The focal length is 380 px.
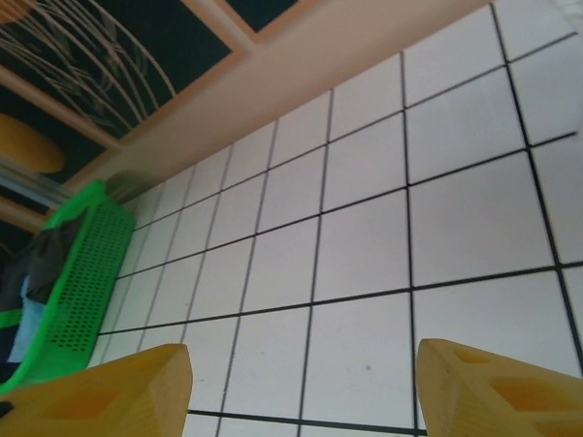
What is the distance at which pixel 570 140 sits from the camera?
27.3cm

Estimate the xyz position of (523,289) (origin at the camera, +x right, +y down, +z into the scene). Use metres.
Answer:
(0.152, 0.046, 0.248)

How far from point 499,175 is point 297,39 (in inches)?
11.83

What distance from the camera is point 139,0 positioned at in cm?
45.8

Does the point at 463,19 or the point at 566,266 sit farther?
the point at 463,19

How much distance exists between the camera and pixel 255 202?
50.5 centimetres

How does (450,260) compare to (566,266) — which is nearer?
(566,266)

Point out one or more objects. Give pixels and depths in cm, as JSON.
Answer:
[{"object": "green basket", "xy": [71, 283], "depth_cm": 59.4}]

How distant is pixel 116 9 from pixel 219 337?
1.368 ft

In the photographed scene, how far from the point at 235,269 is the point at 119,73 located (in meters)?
0.341

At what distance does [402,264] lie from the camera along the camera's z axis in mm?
317

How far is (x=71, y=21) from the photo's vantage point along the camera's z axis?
493mm

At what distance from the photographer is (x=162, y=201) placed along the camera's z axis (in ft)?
2.353

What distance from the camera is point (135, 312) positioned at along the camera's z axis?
22.87 inches

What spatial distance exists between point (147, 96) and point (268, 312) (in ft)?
1.296

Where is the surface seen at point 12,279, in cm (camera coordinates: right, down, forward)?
(-53.0, 11.6, 72.2)

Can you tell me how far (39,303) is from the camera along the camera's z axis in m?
0.572

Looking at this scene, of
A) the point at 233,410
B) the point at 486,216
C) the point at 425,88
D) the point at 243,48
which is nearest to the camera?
the point at 486,216
